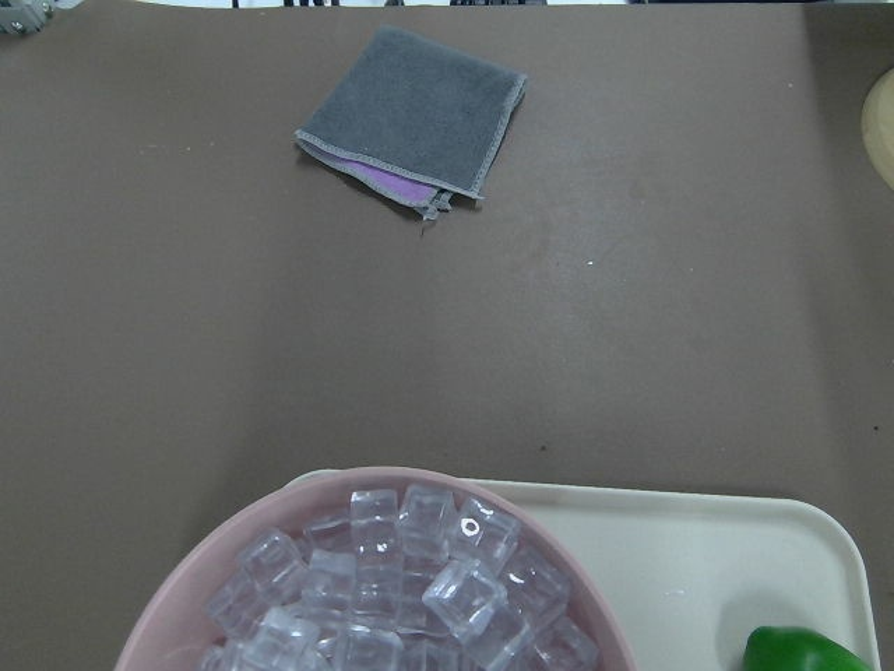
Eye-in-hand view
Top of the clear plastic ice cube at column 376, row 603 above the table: 0.084 m.
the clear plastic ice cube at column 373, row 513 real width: 0.020 m.
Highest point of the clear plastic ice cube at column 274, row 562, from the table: 0.081 m.
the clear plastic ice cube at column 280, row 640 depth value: 0.255 m.
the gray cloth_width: 0.123 m.
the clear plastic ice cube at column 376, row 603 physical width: 0.019 m.
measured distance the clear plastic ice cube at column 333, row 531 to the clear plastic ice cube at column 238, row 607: 0.050 m.
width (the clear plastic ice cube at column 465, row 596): 0.026 m.
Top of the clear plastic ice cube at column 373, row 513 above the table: 0.091 m.
